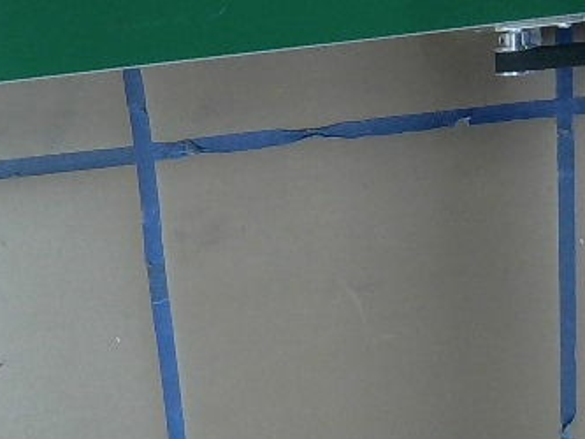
is the point at (561,181) more distant from the lens than the point at (2,69)
Yes

How far off is the point at (343,432) from the point at (561,181)?
~0.194 meters

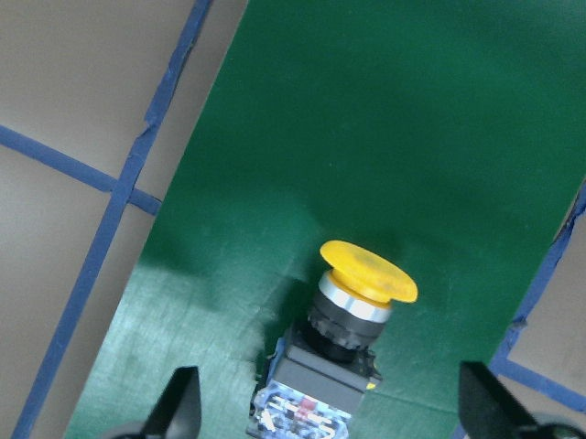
is the point at (37,74) more distant from the lens than the point at (198,200)
Yes

How far off is the point at (198,200) from the point at (531,154)?
~0.133 meters

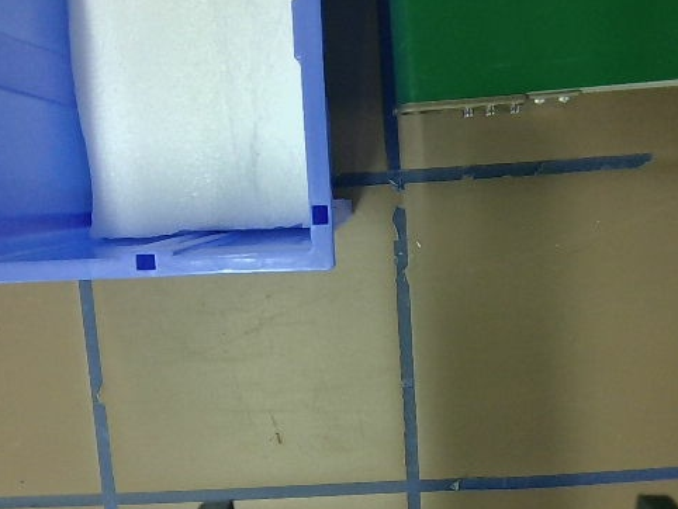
How far off is the point at (165,370) from the point at (210,332)?
~0.047 meters

